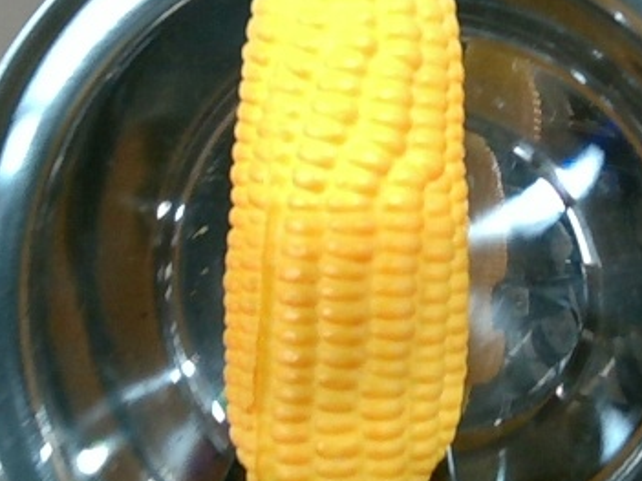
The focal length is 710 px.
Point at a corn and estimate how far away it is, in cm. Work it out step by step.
Position in the image: (348, 214)
Edge pixels: (231, 217), (467, 217)
Size in pixels = 467 - 231 = 236 px
Real size ≈ 4.0 cm
Depth = focal length × real size / size in pixels = 710 × 4.0 / 236 = 12.0 cm
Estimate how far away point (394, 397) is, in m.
0.117
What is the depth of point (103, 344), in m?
0.222
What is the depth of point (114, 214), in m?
0.220
